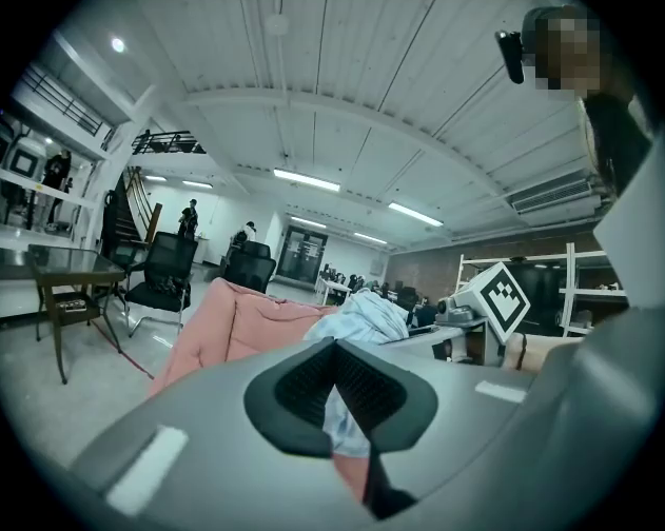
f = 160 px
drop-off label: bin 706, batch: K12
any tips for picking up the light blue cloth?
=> Pinch a raised fold from above and lift slowly so it doesn't snag or drag.
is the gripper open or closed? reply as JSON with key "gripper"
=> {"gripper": "open"}
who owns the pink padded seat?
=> Can't tell from the photo.
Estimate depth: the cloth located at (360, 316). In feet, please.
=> I'd estimate 0.5 ft.
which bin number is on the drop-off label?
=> 706
